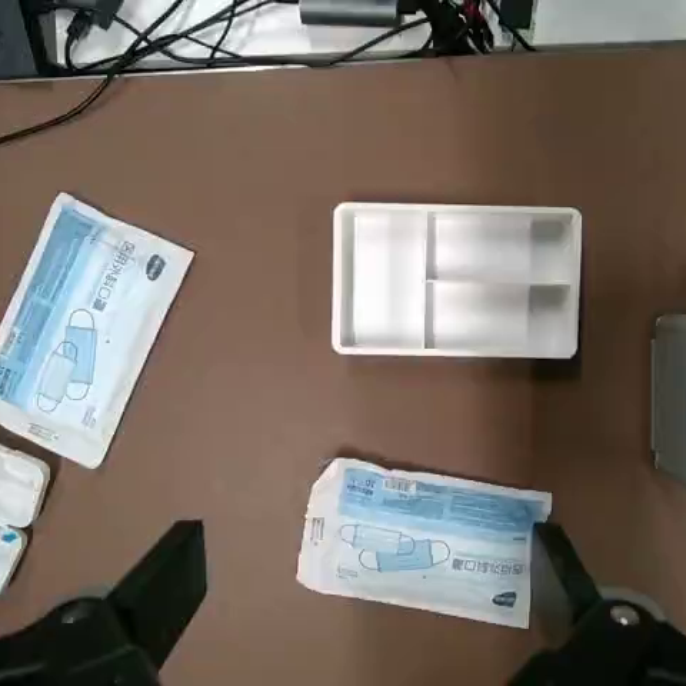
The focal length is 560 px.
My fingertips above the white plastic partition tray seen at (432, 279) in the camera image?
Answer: No
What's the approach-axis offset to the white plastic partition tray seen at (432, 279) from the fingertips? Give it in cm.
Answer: Approx. 41.7 cm
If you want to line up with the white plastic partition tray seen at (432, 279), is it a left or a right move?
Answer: Right
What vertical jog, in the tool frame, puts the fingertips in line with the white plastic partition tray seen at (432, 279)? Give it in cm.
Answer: Up 7.1 cm
